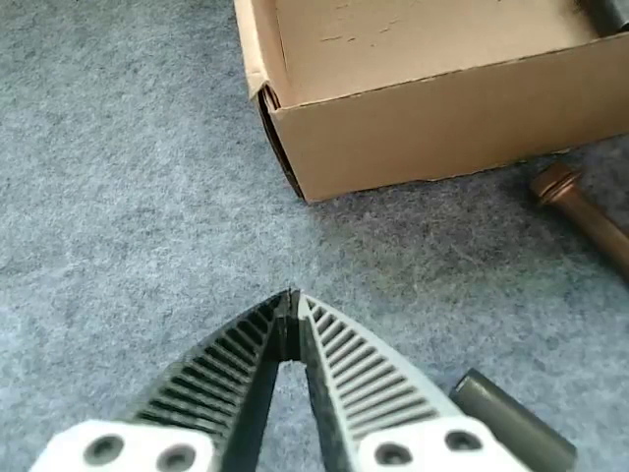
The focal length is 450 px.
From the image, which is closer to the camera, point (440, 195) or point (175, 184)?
point (440, 195)

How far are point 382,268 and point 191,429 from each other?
0.091 meters

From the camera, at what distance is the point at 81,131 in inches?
8.03

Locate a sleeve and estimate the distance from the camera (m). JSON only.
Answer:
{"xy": [511, 424], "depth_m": 0.119}

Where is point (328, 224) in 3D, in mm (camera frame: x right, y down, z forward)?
(8, -2, 165)

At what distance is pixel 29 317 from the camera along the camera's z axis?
17.1cm

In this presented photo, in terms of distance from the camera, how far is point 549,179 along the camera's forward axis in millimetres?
146

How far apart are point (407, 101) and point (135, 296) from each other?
0.390 feet

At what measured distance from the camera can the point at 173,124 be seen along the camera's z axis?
0.197 meters

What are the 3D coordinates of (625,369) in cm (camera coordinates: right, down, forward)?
(9.5, 4.2, 13.2)

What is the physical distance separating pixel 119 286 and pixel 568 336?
0.156 meters

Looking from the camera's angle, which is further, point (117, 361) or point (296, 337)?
point (117, 361)

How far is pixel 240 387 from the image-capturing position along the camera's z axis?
0.298ft

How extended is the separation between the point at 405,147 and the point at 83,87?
0.164m

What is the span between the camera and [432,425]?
0.076 m

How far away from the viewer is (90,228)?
182mm

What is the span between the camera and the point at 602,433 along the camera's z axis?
127 mm

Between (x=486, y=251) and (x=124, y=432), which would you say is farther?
(x=486, y=251)
